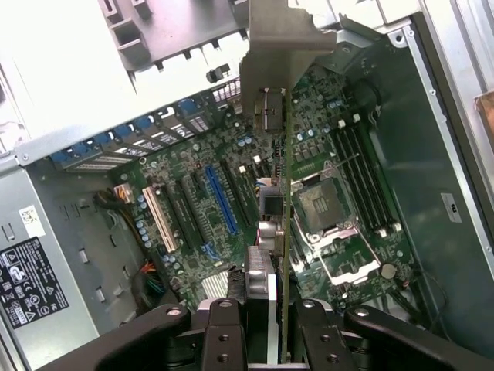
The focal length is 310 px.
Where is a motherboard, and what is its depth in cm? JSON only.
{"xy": [197, 196], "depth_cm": 39.1}
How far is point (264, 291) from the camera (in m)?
0.12
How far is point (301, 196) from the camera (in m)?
0.39
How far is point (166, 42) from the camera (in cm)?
39.6
